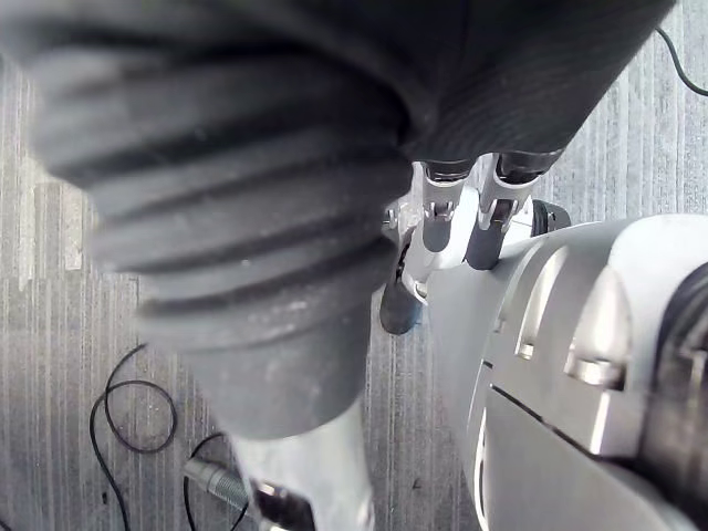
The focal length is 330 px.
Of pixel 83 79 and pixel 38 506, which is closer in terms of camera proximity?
pixel 83 79

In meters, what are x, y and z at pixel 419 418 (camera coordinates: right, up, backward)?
(0.129, -0.242, -0.575)

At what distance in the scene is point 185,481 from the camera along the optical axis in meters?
0.623

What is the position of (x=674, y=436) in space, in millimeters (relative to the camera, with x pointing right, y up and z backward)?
(61, -29, -60)

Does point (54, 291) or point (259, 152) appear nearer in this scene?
point (259, 152)

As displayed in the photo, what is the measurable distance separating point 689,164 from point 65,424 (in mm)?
1214

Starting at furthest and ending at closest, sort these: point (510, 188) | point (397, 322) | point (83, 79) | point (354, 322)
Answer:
point (397, 322), point (510, 188), point (354, 322), point (83, 79)

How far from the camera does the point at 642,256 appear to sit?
2.75 inches

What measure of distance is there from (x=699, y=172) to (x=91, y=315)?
1.096 m

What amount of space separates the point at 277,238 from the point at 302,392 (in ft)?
0.103

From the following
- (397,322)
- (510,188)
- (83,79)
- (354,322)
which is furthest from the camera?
(397,322)

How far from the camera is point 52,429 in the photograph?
654 mm

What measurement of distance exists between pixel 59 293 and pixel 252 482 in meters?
0.774

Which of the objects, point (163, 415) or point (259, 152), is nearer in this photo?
point (259, 152)

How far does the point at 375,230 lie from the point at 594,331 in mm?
52

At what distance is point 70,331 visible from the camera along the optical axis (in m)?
0.640

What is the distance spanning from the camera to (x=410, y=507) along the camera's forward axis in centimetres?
58.2

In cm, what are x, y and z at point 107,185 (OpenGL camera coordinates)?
(-3.8, 1.5, -5.2)

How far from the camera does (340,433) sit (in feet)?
0.248

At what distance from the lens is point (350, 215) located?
0.200ft

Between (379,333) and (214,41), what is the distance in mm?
537

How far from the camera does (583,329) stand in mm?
74

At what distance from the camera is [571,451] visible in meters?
0.071
